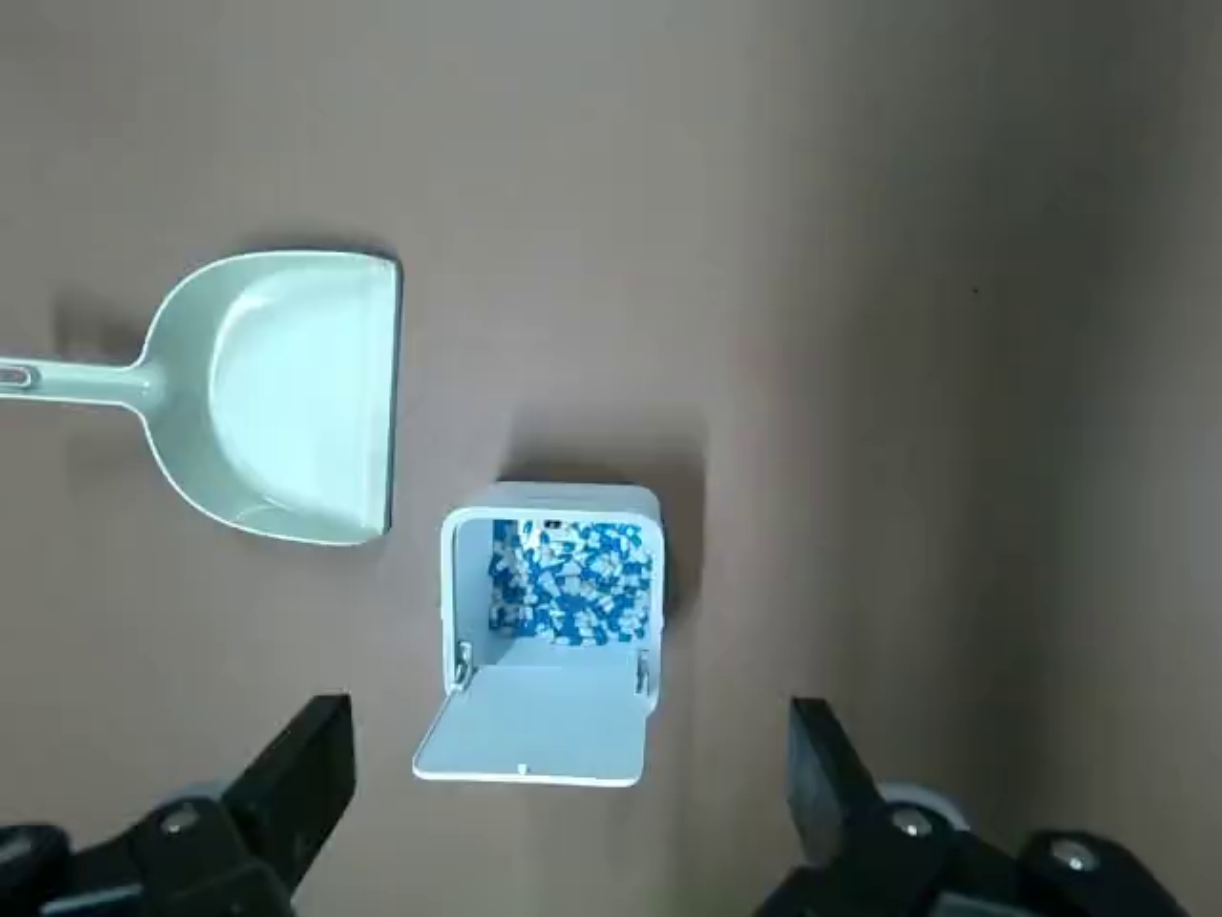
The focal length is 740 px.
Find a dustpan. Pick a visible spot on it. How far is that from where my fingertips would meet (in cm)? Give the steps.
Where the fingertips would meet: at (575, 709), depth: about 15.6 cm
Dustpan: at (260, 381), depth: about 60.9 cm
Ahead = object depth - fingertip depth = 60.9 - 15.6 = 45.3 cm
Right of the fingertips: about -28.4 cm
Down from the fingertips: about -12.3 cm
Straight-line distance = sqrt(ahead^2 + right^2 + down^2) = sqrt(45.3^2 + (-28.4)^2 + (-12.3)^2) = 54.9 cm
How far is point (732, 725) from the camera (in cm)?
63.5
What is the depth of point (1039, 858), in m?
0.09
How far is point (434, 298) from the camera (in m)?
0.59
